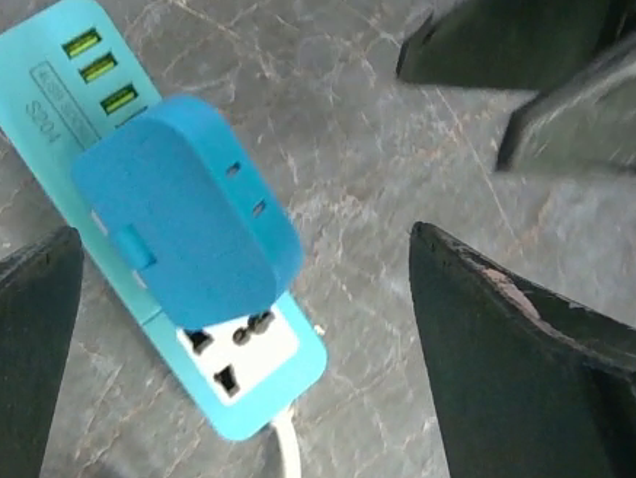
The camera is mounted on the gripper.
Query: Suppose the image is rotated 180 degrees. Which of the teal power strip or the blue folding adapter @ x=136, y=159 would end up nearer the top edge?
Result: The blue folding adapter
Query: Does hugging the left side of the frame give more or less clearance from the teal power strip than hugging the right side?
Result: Less
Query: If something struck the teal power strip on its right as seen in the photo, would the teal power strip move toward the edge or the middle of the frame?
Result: The edge
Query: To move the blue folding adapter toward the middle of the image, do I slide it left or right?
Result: Right
